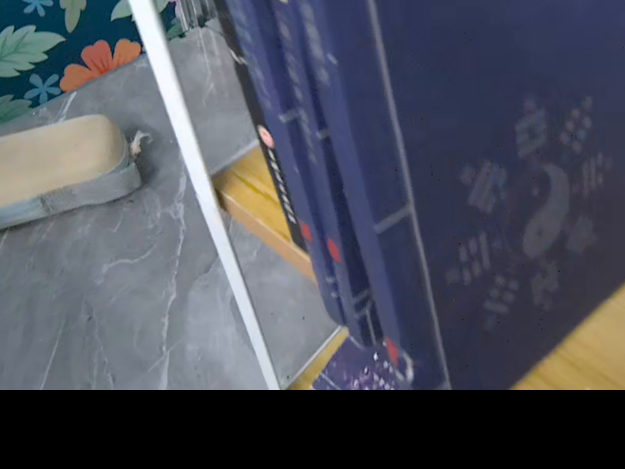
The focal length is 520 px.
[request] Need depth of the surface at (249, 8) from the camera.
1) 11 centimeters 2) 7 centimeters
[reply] 1
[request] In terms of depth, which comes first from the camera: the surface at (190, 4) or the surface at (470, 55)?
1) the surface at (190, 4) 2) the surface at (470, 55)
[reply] 2
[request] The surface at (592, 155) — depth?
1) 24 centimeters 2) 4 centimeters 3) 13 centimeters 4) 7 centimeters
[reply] 3
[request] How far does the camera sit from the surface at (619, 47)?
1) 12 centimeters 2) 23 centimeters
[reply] 1
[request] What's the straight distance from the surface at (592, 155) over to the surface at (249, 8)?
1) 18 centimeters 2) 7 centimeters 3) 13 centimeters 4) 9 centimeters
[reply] 4
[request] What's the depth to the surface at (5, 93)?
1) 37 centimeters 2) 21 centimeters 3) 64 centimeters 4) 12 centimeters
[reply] 3
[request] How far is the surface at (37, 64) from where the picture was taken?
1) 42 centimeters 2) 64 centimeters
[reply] 2
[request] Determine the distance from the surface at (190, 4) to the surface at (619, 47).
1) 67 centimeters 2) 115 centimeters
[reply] 1
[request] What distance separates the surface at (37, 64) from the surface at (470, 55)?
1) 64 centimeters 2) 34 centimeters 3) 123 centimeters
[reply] 1
